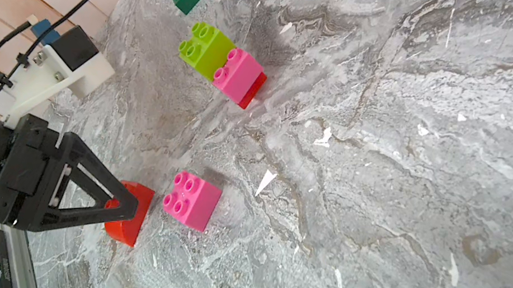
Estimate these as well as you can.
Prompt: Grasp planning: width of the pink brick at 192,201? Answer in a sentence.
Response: I'd say 0.034 m.

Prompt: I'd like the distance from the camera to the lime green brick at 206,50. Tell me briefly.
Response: Depth: 0.277 m.

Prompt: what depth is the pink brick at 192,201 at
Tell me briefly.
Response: Approximately 0.273 m.

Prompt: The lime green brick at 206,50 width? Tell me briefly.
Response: Somewhere near 0.031 m.

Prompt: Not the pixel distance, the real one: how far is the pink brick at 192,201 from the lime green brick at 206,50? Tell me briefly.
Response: About 0.104 m.

